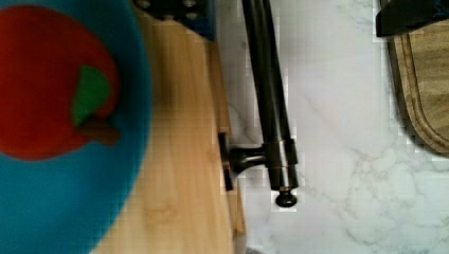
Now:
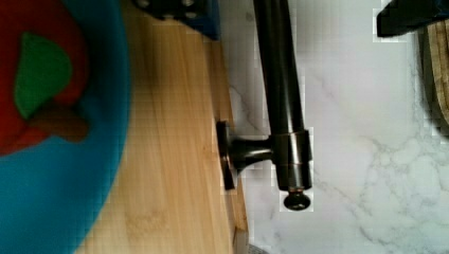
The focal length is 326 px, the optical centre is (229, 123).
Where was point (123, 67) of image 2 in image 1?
[145, 88]
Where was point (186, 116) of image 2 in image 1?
[194, 127]
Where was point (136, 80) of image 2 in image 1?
[153, 99]
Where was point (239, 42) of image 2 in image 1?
[236, 67]
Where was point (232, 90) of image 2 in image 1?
[231, 108]
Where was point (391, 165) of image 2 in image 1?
[372, 172]
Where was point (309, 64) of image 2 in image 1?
[296, 84]
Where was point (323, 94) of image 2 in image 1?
[310, 111]
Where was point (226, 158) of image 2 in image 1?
[226, 163]
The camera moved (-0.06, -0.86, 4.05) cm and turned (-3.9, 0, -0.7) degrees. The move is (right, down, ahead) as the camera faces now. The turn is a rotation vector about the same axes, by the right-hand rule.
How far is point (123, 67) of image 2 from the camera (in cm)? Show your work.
Same point in image 1: (145, 88)
Lens distortion: small
Corrected for the turn = (145, 88) rotated by (3.9, 0, 0.7) degrees = (145, 64)
Parallax in x = 145 - 123 = 22 px
Pixels from centre = 145 - 229 = -84 px
Depth = (focal length × move right - pixels from centre × move ahead) / parallax = (326 × (-0.06) - (-84) × 4.05) / 22 = (-19.56 - (-340.2)) / 22 = 320.64 / 22 = 14.6 cm
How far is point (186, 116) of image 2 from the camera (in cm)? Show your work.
Same point in image 1: (194, 127)
Lens distortion: small
Corrected for the turn = (194, 127) rotated by (3.9, 0, 0.7) degrees = (194, 104)
Parallax in y = 104 - 116 = -12 px
Pixels from centre = 104 - 123 = -19 px
Depth = (focal length × move down - pixels from centre × move ahead) / parallax = (326 × (-0.86) - (-19) × 4.05) / (-12) = (-280.36 - (-76.95)) / (-12) = -203.41 / (-12) = 17.0 cm
